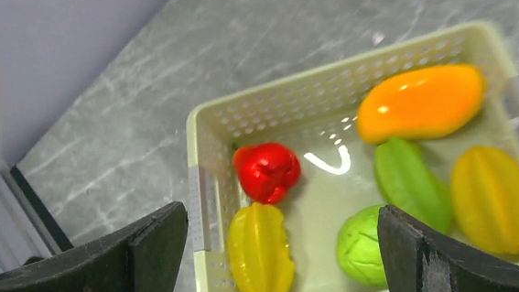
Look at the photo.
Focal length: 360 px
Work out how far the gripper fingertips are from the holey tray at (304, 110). Something like 24.3 cm.
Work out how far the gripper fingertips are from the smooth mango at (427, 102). Something like 23.1 cm.
